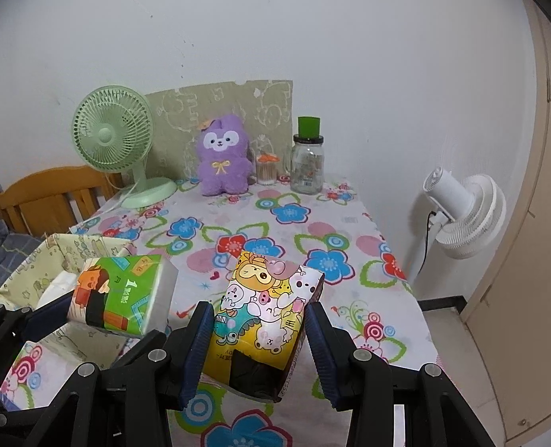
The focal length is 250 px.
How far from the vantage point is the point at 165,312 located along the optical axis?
12.7 centimetres

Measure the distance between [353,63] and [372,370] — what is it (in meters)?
0.727

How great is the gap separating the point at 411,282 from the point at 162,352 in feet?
3.742

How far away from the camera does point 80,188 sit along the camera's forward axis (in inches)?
26.39

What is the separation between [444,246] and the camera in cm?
61.6

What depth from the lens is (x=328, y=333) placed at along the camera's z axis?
89 millimetres

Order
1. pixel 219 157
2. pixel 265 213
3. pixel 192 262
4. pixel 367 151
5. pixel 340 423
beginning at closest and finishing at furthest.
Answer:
pixel 340 423
pixel 192 262
pixel 265 213
pixel 219 157
pixel 367 151

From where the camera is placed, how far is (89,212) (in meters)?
0.727

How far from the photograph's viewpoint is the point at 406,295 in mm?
317

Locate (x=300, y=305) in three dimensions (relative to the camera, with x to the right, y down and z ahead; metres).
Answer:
(0.013, 0.040, 0.115)

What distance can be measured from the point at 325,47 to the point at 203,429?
0.803 meters

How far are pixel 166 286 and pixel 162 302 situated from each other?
0.011m

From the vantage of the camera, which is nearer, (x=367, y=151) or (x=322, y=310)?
(x=322, y=310)

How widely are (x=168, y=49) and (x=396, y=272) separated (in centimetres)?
77.2

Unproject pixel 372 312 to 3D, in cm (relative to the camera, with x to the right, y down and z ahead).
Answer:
(13.1, 11.5, 29.3)

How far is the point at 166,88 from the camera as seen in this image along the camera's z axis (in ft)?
1.901

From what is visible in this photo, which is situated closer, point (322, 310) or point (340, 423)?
point (322, 310)

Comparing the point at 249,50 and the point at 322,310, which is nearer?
the point at 322,310

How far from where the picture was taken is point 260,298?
0.391ft

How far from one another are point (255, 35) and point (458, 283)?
1.403 m

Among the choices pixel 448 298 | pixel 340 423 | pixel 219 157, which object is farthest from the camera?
pixel 448 298

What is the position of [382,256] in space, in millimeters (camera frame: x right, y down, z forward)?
(186, 53, 396)

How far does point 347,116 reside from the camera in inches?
25.20
